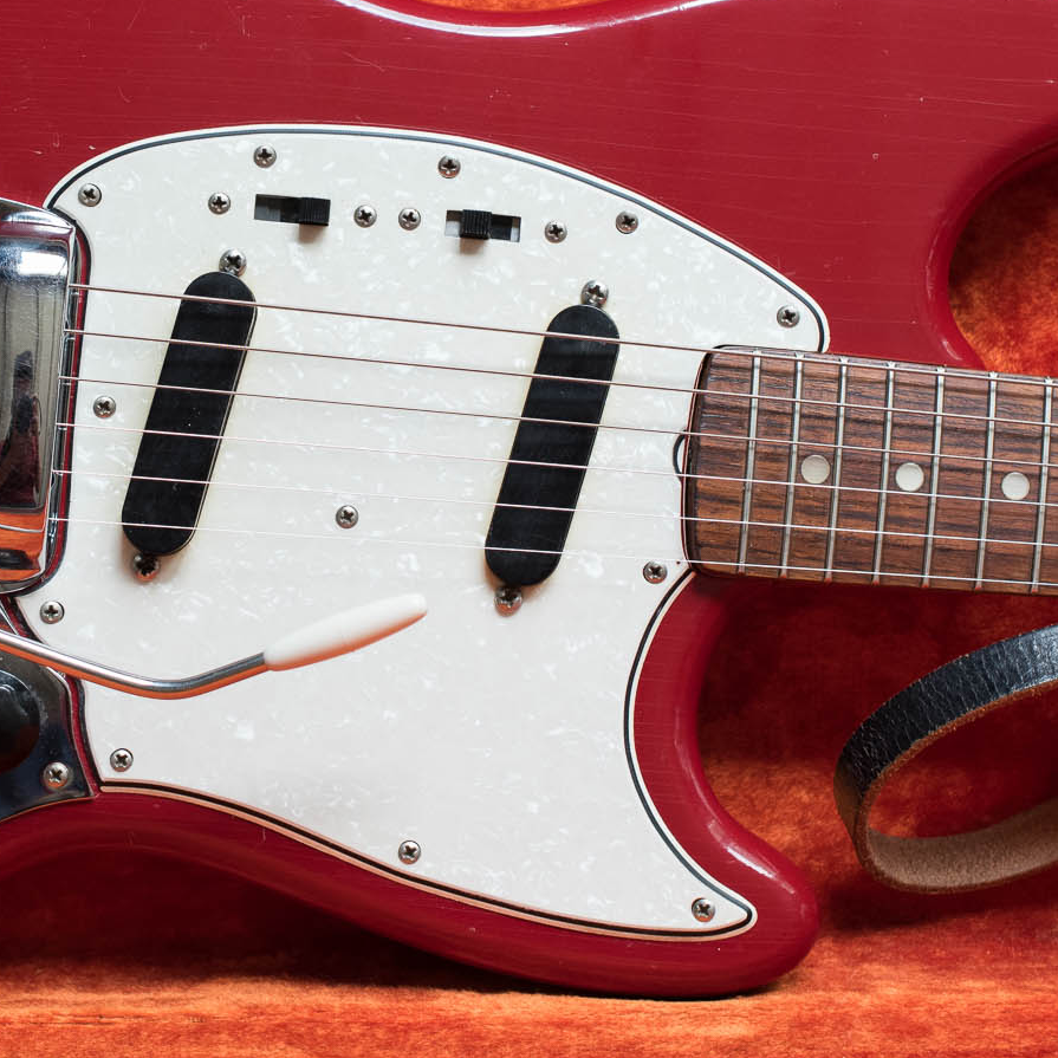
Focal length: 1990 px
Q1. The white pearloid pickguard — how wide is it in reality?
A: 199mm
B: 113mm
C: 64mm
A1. A

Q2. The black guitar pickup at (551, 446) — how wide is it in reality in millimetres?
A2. 19mm

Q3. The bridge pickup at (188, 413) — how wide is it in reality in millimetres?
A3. 19mm

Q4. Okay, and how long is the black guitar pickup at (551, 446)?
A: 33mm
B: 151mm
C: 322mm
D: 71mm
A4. D

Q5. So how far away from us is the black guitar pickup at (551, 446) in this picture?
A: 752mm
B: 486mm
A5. B

